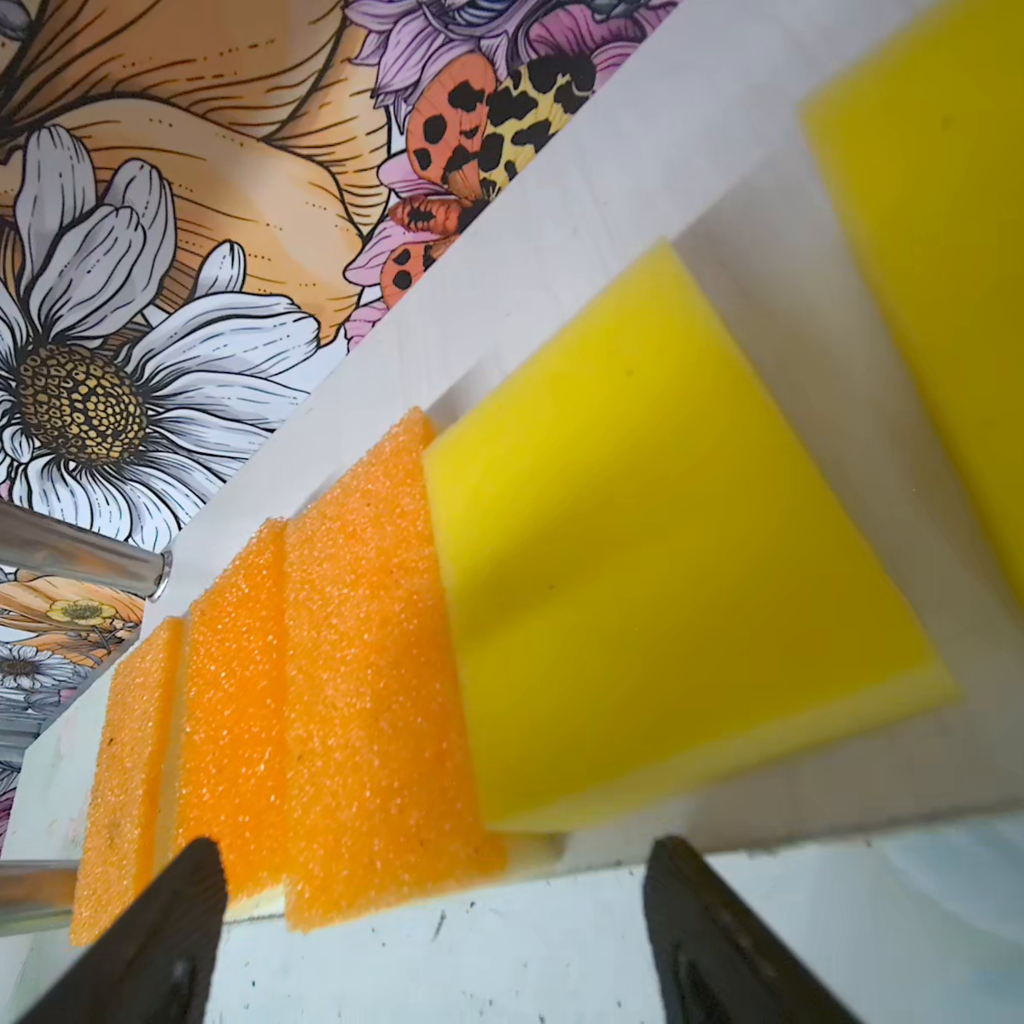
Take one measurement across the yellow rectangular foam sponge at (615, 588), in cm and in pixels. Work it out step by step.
Real span ≈ 8.8 cm
Edges: (490, 396), (735, 771)
Apparent span = √((735 - 490)² + (771 - 396)²) = 448 px
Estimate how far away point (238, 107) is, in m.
0.264
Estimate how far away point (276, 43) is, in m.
0.247
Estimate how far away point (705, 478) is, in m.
0.093
